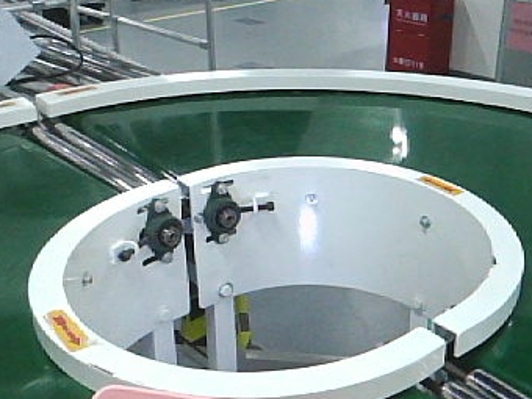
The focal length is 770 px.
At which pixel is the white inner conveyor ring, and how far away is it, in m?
(310, 279), 1.356 m
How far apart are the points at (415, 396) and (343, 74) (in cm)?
107.9
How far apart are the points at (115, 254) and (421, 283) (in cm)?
48.7
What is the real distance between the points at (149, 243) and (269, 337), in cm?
110.2
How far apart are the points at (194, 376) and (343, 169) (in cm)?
58.3
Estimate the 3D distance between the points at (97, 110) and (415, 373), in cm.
108.0
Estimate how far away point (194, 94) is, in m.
1.71
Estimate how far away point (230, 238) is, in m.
1.28
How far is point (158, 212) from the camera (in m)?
1.15
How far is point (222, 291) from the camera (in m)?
1.31
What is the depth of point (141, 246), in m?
1.15
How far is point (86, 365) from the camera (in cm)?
80.4
